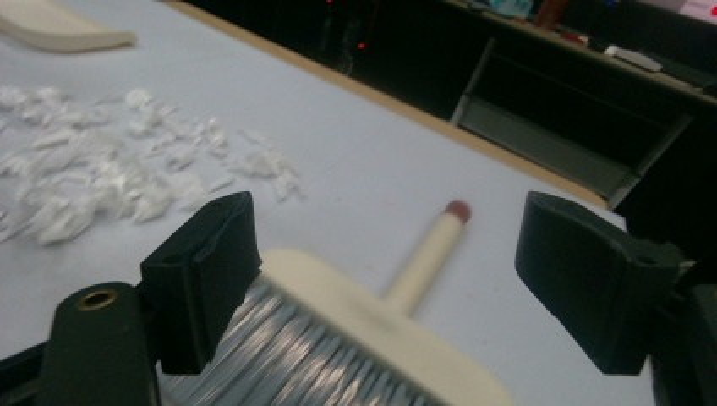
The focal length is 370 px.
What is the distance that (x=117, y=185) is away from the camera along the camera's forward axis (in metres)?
0.25

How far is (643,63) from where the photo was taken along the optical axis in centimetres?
108.4

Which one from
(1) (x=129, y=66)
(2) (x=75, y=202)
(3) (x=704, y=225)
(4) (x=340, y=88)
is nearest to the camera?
(2) (x=75, y=202)

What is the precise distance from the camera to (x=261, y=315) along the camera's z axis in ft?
0.61

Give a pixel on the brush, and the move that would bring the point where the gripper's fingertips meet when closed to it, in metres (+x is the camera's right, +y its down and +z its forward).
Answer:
(372,325), offset (-0.001, 0.054, 0.074)

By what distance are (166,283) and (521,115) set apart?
5.512ft

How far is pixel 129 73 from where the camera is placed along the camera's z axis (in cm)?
37.3

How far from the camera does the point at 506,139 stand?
1.61 metres

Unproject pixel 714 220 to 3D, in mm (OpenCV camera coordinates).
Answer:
(1268, 59, 1294)

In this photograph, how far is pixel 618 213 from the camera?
1.45 m

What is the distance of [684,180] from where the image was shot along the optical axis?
4.281ft

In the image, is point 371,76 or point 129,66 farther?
point 371,76

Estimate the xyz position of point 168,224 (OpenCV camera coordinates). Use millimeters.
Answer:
(-121, 13, 234)

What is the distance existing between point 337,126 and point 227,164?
0.474 feet

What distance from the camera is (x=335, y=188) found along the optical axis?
31.3 centimetres

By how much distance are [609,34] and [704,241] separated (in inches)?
32.41

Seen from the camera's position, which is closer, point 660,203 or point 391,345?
point 391,345
